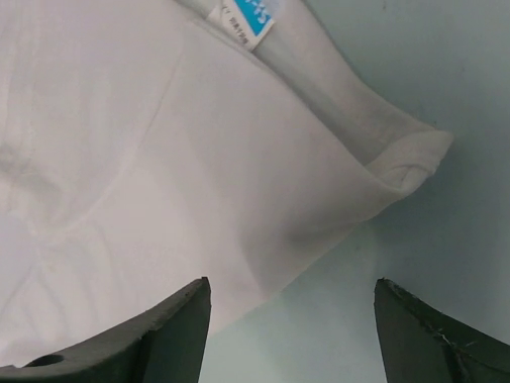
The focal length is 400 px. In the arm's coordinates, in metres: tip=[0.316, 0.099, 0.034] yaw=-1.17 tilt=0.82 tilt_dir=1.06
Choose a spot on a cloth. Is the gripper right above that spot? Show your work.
Cloth: pixel (147, 156)
Where the gripper would land: (314, 276)
Error right in the picture ≈ -0.095 m
Error up in the picture ≈ 0.047 m
Picture right, in the arm's axes = (cos(yaw), sin(yaw)) = (cos(-1.17), sin(-1.17)) = (0.390, -0.921)
Picture up, in the arm's axes = (-sin(yaw), cos(yaw)) = (0.921, 0.390)
Move = error right × picture right + error up × picture up = -0.095 × (0.390, -0.921) + 0.047 × (0.921, 0.390) = (0.006, 0.106) m
Target = tip + move = (0.316, 0.099) + (0.006, 0.106) = (0.322, 0.205) m
Length of the move = √(0.006² + 0.106²) = 0.106 m
Lined up (within 0.02 m)? 0.106 ≥ 0.02, so no
